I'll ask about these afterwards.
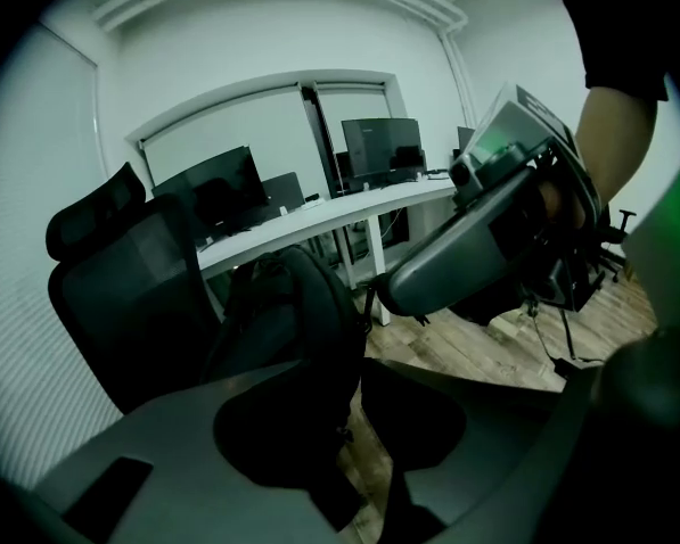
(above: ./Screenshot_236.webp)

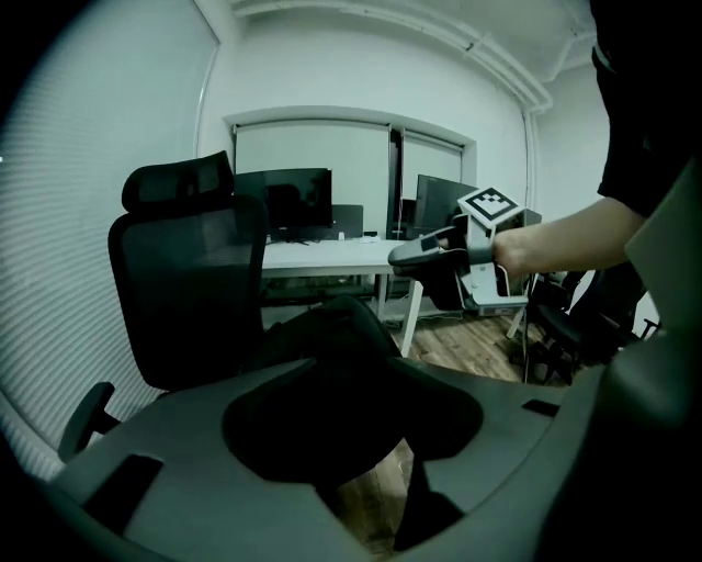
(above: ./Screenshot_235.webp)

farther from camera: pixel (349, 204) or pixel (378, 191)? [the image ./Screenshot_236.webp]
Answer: Pixel (378, 191)
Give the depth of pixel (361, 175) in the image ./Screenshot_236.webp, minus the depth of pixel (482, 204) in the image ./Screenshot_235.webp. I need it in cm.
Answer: 92.0 cm
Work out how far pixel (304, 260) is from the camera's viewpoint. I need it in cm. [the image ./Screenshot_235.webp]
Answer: Approx. 68.7 cm
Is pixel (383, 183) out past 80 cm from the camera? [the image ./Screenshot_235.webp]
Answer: Yes
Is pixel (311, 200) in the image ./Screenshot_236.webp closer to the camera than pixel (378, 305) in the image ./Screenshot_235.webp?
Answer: Yes
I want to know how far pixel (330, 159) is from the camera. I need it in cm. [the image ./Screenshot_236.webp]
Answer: Approx. 135.3 cm
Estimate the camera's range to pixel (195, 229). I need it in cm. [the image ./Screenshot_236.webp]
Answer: Approx. 82.9 cm
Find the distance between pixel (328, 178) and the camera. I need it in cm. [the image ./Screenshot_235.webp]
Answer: Approx. 93.1 cm
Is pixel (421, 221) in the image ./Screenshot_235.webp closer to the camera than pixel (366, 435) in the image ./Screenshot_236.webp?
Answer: No
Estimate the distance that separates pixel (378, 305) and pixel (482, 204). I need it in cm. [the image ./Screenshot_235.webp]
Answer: Approx. 134.2 cm
